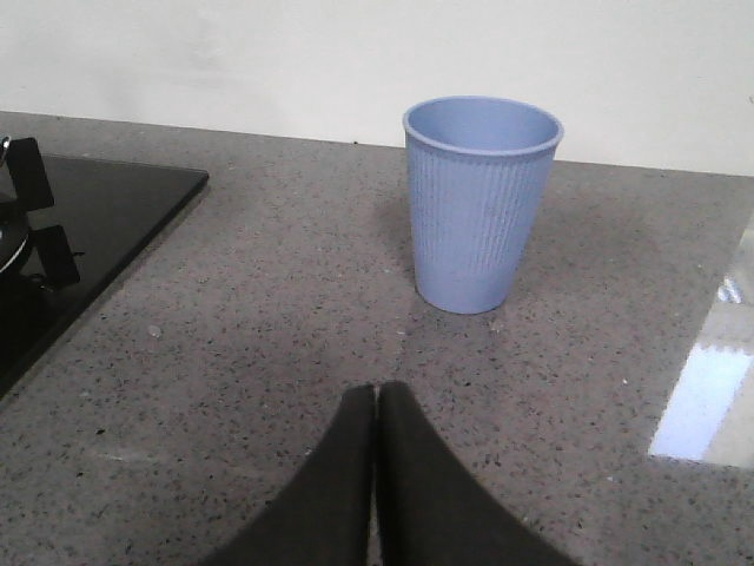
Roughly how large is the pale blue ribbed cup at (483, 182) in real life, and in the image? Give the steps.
True size ≈ 12.2 cm
Endpoints: (483, 97), (483, 310)
Size in pixels = 310 - 97 = 213 px
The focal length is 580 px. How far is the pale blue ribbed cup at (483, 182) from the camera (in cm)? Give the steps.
Distance = focal length × true size / size in pixels = 580 × 12.2 / 213 = 33.2 cm
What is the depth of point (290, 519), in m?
0.070
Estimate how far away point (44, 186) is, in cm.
39.0
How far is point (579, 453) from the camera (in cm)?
25.8
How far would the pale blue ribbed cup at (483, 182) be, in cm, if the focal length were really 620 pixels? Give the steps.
Distance = focal length × true size / size in pixels = 620 × 12.2 / 213 = 35.5 cm
